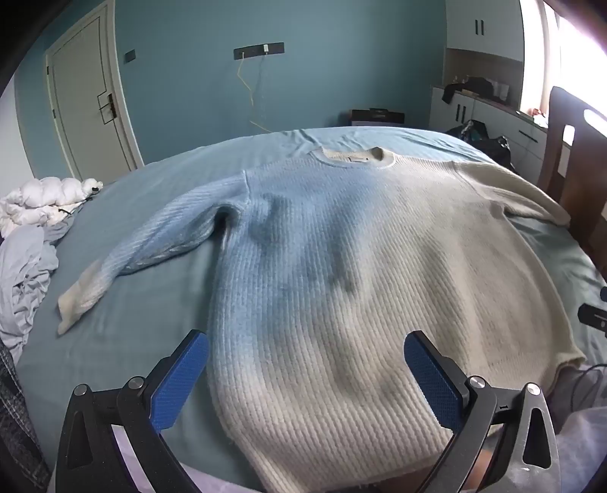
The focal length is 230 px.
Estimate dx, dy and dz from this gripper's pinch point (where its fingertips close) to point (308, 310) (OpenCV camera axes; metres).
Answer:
(0.000, 0.020, 0.128)

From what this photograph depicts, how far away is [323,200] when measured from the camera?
1.304ft

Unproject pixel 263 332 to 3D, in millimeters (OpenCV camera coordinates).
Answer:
(-49, 76, 241)

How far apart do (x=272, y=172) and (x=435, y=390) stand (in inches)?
19.49

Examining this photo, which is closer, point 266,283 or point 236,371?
point 236,371

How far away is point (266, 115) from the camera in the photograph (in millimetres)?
1381

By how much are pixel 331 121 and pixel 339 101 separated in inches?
6.75

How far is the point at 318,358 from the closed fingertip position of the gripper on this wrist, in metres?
0.108

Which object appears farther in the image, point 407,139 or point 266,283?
point 407,139

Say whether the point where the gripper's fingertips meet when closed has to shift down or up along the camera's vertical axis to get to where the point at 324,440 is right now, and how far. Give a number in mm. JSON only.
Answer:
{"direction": "down", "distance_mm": 117}

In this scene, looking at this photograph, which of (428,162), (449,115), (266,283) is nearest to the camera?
(266,283)

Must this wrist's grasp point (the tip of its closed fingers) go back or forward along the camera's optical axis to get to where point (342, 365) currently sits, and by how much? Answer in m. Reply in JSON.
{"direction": "forward", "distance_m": 0.079}

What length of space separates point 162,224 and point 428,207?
471 millimetres

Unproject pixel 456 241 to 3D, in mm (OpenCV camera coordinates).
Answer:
(243, -32, 325)

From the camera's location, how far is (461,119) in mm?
1141

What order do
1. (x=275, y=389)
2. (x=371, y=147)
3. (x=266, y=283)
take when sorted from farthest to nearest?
(x=371, y=147) > (x=266, y=283) > (x=275, y=389)

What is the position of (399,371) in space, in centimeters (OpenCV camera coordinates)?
(9.0, 10.9, 19.9)

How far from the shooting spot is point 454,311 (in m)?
0.238

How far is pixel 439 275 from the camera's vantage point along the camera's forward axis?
279 millimetres

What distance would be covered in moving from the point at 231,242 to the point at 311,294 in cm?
14.6

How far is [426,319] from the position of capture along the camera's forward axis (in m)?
0.238

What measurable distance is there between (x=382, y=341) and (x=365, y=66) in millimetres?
1795

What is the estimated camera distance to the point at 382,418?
163mm

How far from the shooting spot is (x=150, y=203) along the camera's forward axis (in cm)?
47.2

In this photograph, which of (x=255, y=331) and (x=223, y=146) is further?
(x=223, y=146)

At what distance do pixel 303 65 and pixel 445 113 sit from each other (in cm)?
110.0

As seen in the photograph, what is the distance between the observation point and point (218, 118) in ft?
4.322
